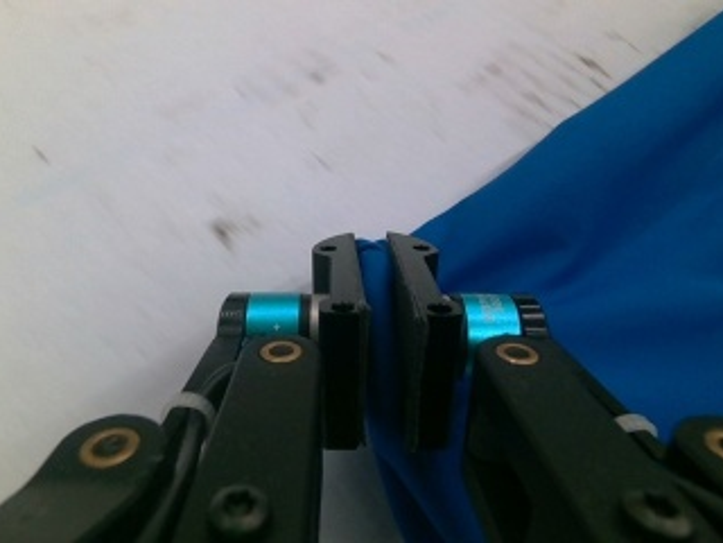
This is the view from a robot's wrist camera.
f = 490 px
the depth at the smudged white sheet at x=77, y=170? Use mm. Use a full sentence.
The estimated depth of the smudged white sheet at x=77, y=170 from the camera is 136 millimeters.

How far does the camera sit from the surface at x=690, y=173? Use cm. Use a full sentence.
From the viewpoint of this photo, the surface at x=690, y=173 is 19.6 centimeters away.

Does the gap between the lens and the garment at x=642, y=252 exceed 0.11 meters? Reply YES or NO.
YES

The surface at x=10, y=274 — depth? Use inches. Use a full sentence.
Looking through the camera, the surface at x=10, y=274 is about 4.6 inches away.

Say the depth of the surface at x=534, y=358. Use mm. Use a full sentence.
In this image, the depth of the surface at x=534, y=358 is roughly 76 millimeters.

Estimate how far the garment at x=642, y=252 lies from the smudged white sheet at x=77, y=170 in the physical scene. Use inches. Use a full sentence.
Measured point to point, the smudged white sheet at x=77, y=170 and the garment at x=642, y=252 are 7.2 inches apart.

